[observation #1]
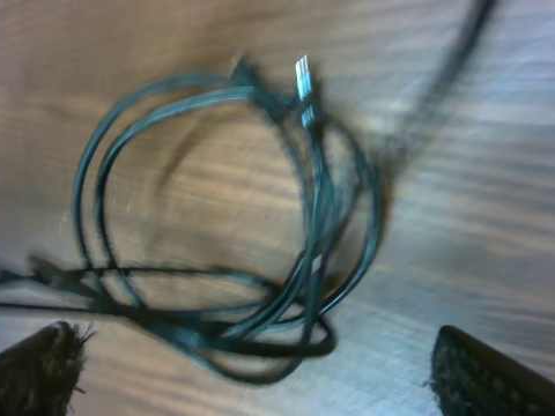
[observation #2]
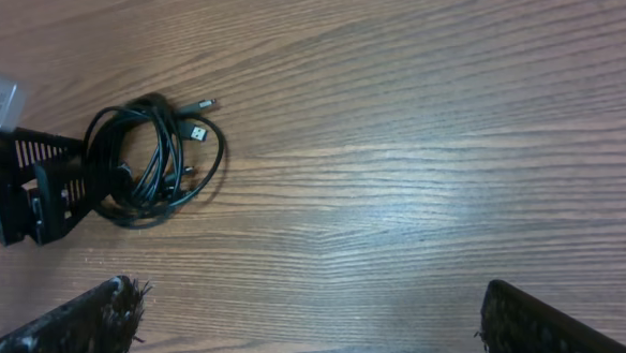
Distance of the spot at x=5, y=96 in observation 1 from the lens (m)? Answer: 0.27
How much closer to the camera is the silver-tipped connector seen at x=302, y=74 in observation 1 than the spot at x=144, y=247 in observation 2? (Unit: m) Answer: 0.18
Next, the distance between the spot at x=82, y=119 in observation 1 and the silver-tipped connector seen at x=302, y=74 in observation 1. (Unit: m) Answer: 0.15
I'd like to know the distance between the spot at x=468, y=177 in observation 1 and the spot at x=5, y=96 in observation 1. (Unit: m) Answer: 0.31
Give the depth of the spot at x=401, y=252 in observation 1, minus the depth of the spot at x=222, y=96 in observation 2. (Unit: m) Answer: -0.19
